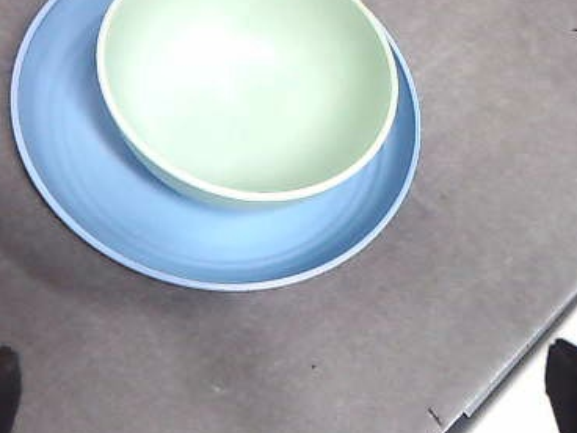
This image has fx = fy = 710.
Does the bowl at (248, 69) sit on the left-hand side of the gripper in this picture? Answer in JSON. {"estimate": true}
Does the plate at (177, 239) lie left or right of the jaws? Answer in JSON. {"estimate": "left"}
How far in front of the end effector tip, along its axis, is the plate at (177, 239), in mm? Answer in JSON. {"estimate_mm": 202}
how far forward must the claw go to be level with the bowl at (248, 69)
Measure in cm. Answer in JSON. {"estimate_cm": 27.9}
